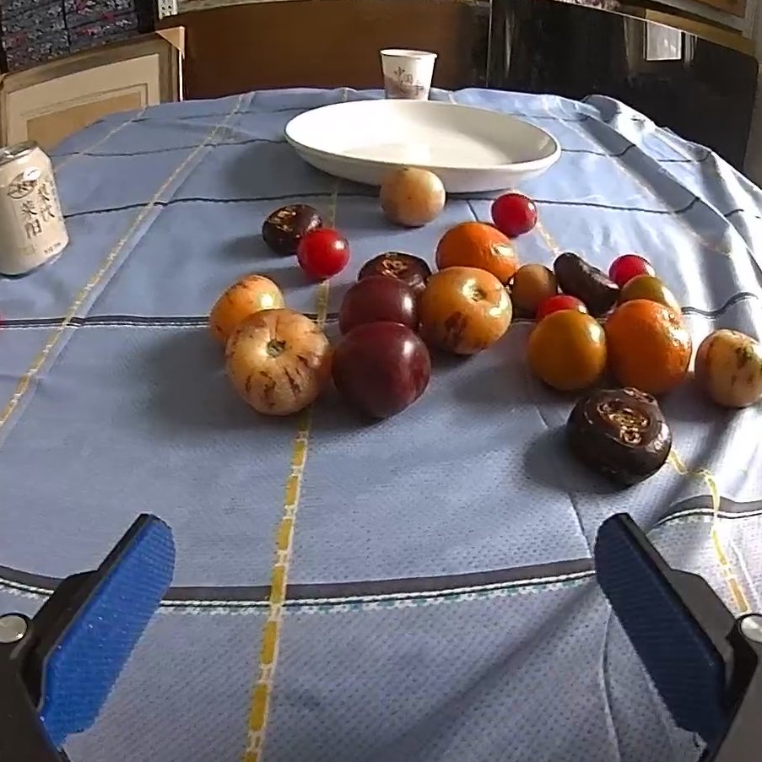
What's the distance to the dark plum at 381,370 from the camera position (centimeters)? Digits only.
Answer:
20.4
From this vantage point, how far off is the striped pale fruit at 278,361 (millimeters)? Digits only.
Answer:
207
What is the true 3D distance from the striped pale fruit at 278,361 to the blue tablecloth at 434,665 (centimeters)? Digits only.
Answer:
13.0
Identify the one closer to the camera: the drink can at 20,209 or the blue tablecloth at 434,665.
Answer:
blue tablecloth
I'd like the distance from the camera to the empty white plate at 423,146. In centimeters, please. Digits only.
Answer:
50.2
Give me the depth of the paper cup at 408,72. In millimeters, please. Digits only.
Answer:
580
